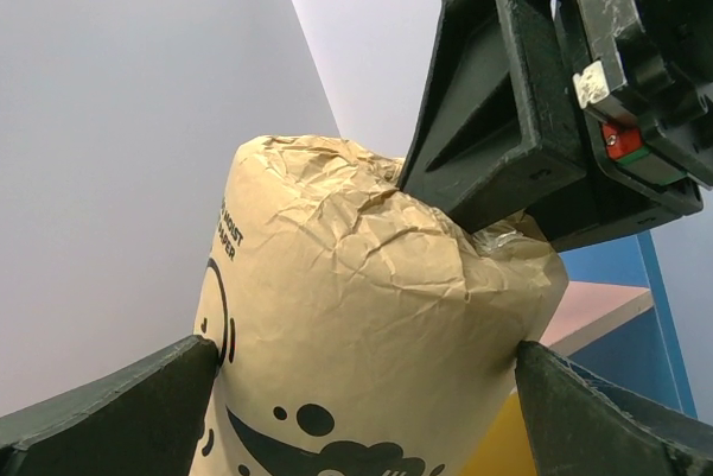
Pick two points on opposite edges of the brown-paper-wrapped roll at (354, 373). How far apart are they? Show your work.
True size ≈ 8.8 cm
Opposite edges: (201, 302), (484, 433)
Apparent size = √((484 - 201)² + (433 - 302)²) = 312 px
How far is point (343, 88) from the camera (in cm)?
65.9
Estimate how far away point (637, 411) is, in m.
0.092
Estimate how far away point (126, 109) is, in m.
0.564
